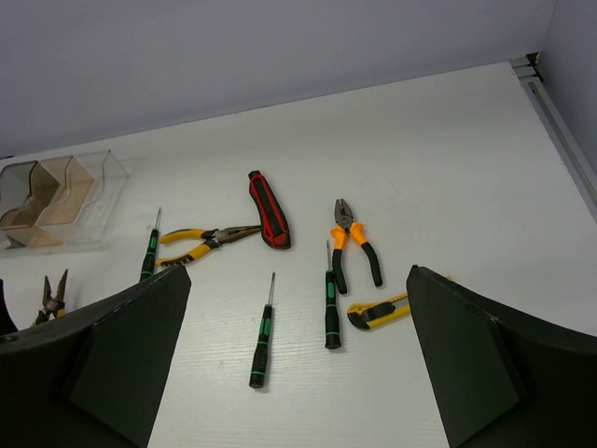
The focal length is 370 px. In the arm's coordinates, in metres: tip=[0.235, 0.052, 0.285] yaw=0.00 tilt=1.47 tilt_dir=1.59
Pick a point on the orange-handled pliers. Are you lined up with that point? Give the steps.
Orange-handled pliers: at (347, 226)
Spot straight below the gripper: (366, 399)
Error right in the picture ≈ -0.003 m
Error up in the picture ≈ 0.211 m
Picture right, in the arm's axes = (cos(yaw), sin(yaw)) = (cos(0.00), sin(0.00)) = (1.000, 0.000)
Picture up, in the arm's axes = (-sin(yaw), cos(yaw)) = (0.000, 1.000)
Move = error right · picture right + error up · picture up = -0.003 · (1.000, 0.000) + 0.211 · (0.000, 1.000) = (-0.003, 0.211) m
New position = tip + move = (0.235, 0.052) + (-0.003, 0.211) = (0.232, 0.263) m
Distance to move = √((-0.003)² + 0.211²) = 0.211 m
Lined up (within 0.02 m)? 0.211 ≥ 0.02, so no
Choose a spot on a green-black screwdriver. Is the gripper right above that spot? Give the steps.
Green-black screwdriver: at (259, 358)
Spot straight below the gripper: (366, 399)
Error right in the picture ≈ -0.114 m
Error up in the picture ≈ 0.045 m
Picture right, in the arm's axes = (cos(yaw), sin(yaw)) = (cos(0.00), sin(0.00)) = (1.000, 0.000)
Picture up, in the arm's axes = (-sin(yaw), cos(yaw)) = (0.000, 1.000)
Move = error right · picture right + error up · picture up = -0.114 · (1.000, 0.000) + 0.045 · (0.000, 1.000) = (-0.114, 0.045) m
New position = tip + move = (0.235, 0.052) + (-0.114, 0.045) = (0.121, 0.097) m
Distance to move = √((-0.114)² + 0.045²) = 0.123 m
Lined up (within 0.02 m)? 0.123 ≥ 0.02, so no
